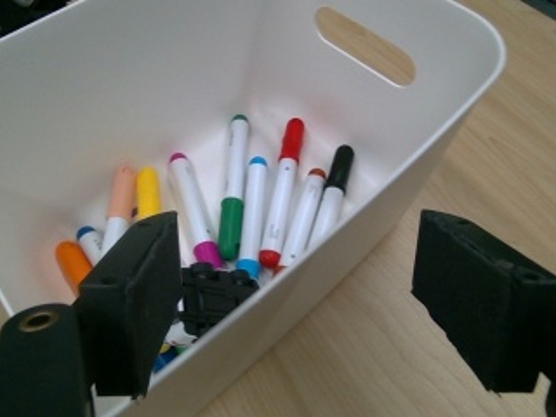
shallower of the black block at (212, 294) and the markers at (254, 209):
the black block
point (476, 143)/point (266, 270) farther from lens:
point (476, 143)
est. distance the black block at (212, 294) to the markers at (254, 209):
3.1 in
which nearer point (105, 148) or point (44, 327):
point (44, 327)
